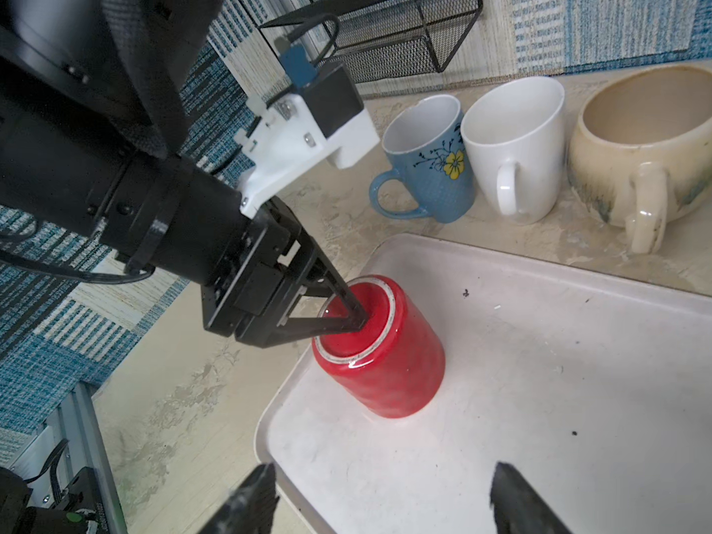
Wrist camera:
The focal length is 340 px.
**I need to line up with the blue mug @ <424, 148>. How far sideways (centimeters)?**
Should be 3.5cm right.

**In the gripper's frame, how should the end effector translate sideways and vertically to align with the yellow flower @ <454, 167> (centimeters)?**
The gripper should go 6.7cm right and 4.6cm up.

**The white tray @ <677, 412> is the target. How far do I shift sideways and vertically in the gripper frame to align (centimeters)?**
You'd move 18.2cm right and 6.6cm down.

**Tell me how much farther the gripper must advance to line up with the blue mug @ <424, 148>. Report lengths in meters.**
Roughly 0.273m ahead of the tips.

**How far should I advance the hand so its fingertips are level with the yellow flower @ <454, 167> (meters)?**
About 0.287m.

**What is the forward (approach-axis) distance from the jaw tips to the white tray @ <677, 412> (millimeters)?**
96mm from the fingertips.

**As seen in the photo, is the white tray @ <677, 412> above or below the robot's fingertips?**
The white tray @ <677, 412> appears above the robot's fingertips in the photo.

